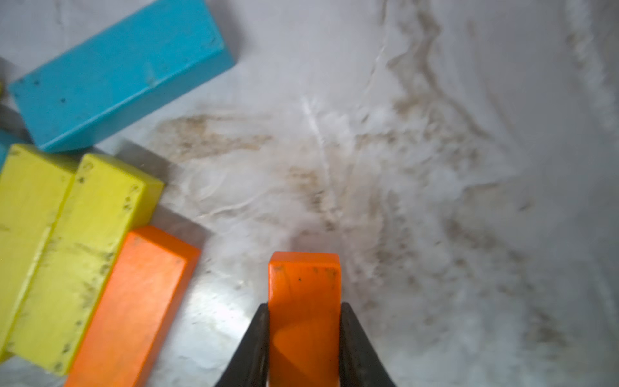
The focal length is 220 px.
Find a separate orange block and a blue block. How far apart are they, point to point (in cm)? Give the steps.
Separate orange block: at (304, 274), depth: about 8.5 cm
Blue block: at (157, 54), depth: about 9.1 cm
Offset across the image: about 10.5 cm
Depth offset = 9.1 - 8.5 = 0.6 cm
Distance = sqrt(offset across the image^2 + depth offset^2) = sqrt(10.5^2 + 0.6^2) = 10.5 cm
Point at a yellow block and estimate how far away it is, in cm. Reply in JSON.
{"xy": [114, 194], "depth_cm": 9.4}
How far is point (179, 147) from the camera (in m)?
0.106
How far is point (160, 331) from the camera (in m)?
0.097
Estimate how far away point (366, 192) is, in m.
0.107
